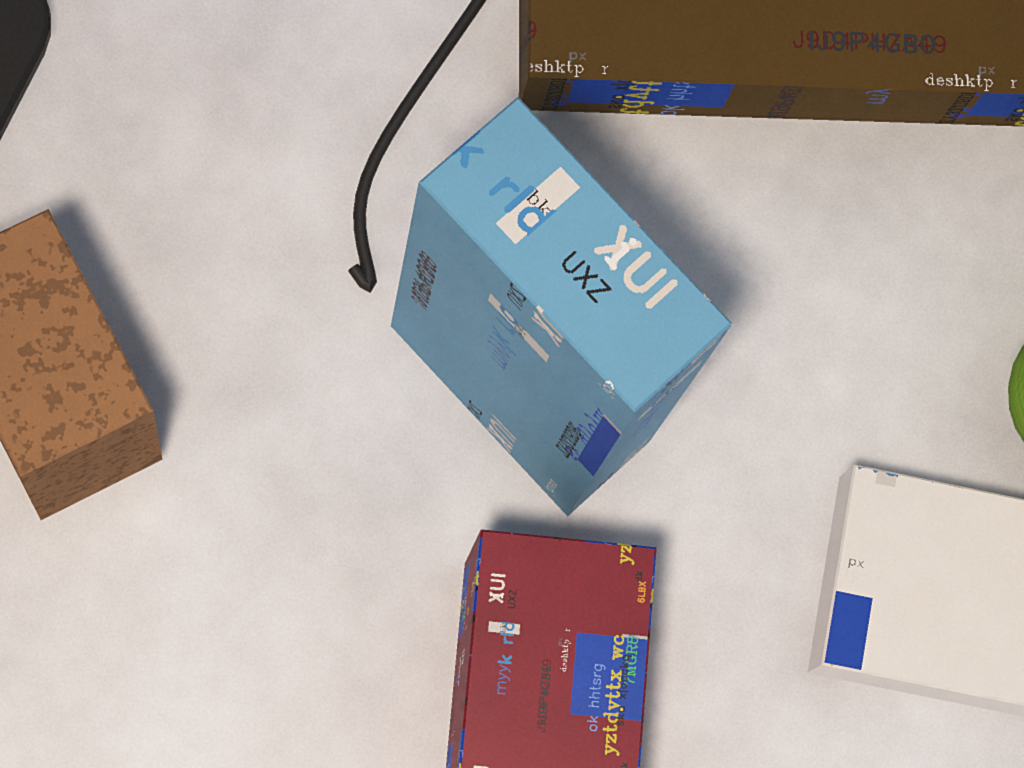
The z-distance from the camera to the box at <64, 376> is 87.2 centimeters.
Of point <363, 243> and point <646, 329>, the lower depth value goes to point <646, 329>.
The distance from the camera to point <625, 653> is 88.0 centimeters.
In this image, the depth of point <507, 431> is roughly 94.2 centimeters.
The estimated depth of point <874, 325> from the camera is 98.9 centimeters.
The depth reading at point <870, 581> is 94.1 centimeters.
